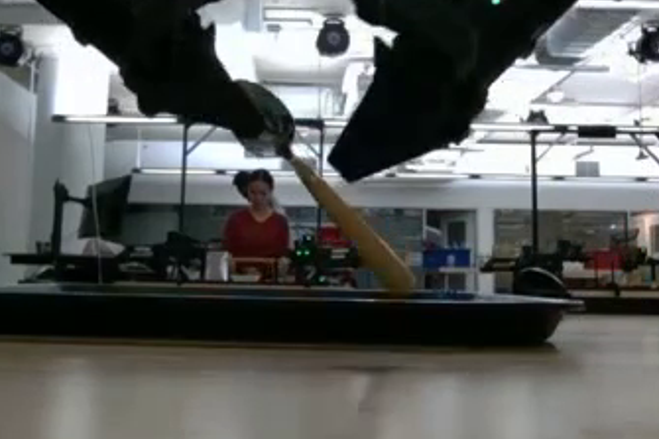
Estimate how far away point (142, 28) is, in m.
0.360
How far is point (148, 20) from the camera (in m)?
0.361
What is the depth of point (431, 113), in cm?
36.4
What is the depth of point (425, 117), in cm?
36.7
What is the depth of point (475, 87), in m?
0.394
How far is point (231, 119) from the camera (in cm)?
45.0
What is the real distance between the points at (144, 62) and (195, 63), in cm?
6.4
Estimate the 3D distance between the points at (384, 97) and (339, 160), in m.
0.046
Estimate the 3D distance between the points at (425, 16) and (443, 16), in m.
0.009
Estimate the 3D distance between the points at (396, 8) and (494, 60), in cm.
9.3
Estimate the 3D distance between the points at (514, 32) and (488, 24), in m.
0.017
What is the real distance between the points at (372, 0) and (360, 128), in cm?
7.9
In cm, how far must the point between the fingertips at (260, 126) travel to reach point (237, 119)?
2.0
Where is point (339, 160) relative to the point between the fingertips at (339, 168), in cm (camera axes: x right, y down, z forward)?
-0.2, -0.3, -2.4
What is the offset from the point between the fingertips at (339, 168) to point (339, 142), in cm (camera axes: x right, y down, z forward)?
-0.2, -1.4, -2.5
